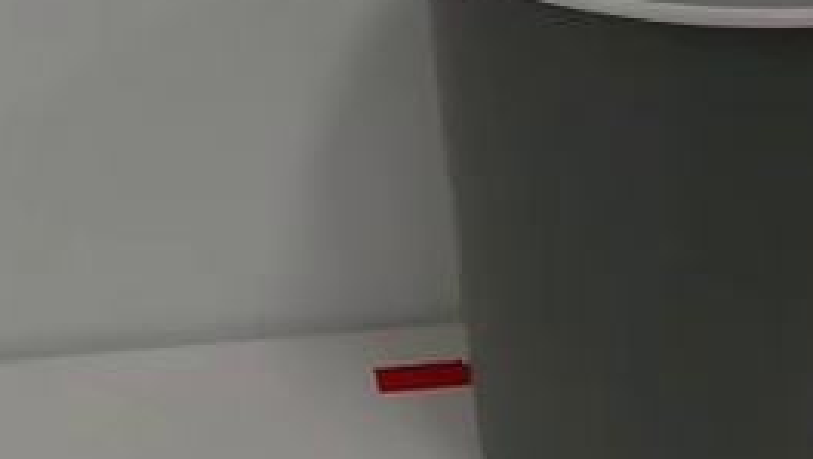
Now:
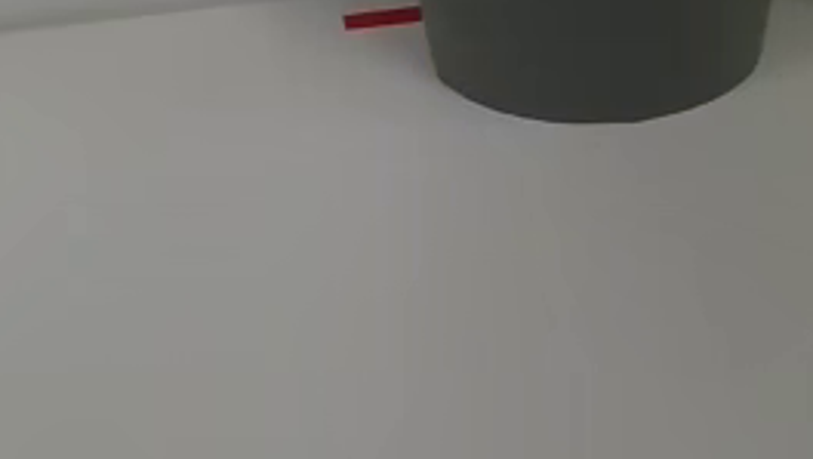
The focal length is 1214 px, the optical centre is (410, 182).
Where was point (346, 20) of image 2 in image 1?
[378, 376]
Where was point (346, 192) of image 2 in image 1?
out of view
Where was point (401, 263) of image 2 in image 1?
out of view
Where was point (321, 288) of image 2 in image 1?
out of view
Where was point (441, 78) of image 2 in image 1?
out of view
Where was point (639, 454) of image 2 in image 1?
out of view
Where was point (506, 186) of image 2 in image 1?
out of view
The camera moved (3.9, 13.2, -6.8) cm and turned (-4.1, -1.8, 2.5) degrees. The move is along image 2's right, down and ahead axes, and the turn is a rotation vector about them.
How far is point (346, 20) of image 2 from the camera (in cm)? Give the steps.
In image 1: (378, 376)
Lens distortion: small
With the camera's turn undone = (378, 376) rotated by (4.1, 1.8, -2.5) degrees = (423, 288)
Parallax in y = 288 − 20 = 268 px
Pixels from centre = 288 − 182 = 106 px
Depth = (focal length × move down − pixels from centre × move ahead) / parallax = (1214 × 13.2 − 106 × (-6.8)) / 268 = (16024.8 − (-720.8)) / 268 = 16745.6 / 268 = 62.5 cm
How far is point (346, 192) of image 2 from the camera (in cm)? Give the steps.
In image 1: out of view, so can't triangulate
Depth ≈ 49.1 cm
